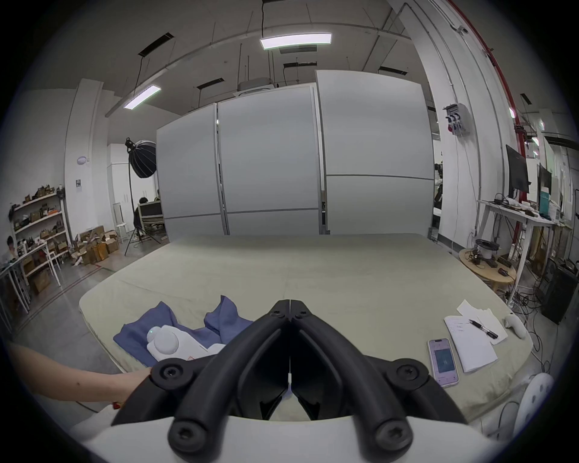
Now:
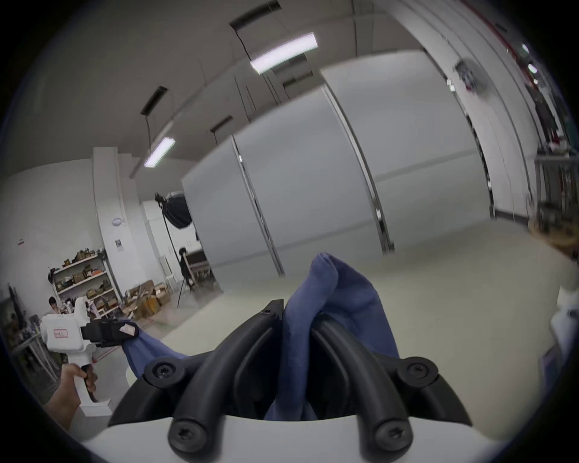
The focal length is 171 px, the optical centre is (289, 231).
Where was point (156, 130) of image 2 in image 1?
[147, 75]
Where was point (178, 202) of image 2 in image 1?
[146, 151]
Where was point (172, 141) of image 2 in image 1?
[158, 89]
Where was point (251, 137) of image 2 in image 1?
[233, 108]
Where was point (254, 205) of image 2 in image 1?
[217, 169]
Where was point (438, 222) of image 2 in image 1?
[375, 226]
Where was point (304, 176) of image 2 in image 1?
[268, 155]
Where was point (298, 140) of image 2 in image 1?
[273, 123]
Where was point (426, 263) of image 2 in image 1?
[346, 249]
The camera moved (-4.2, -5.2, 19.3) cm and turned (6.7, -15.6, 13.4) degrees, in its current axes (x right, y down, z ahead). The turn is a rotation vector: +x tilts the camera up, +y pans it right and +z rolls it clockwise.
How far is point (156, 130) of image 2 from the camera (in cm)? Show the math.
Match in image 1: (147, 75)
Lens distortion: too large to triangulate
Depth ≈ 420.8 cm
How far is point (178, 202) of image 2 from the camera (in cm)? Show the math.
Match in image 1: (146, 151)
Lens distortion: too large to triangulate
Depth ≈ 299.8 cm
